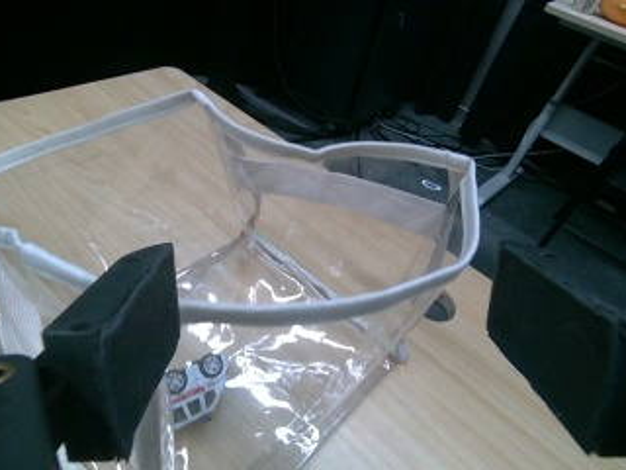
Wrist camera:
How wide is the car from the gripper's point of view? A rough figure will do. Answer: I'd estimate 37 mm.
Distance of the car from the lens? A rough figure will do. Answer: The depth is 287 mm.
